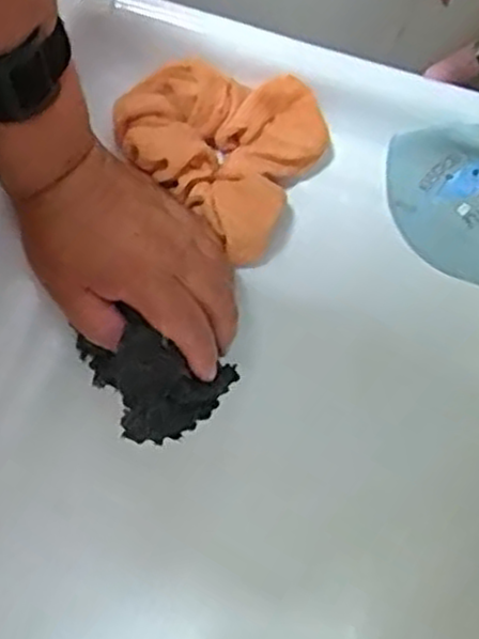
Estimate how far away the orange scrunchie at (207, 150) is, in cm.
46.7
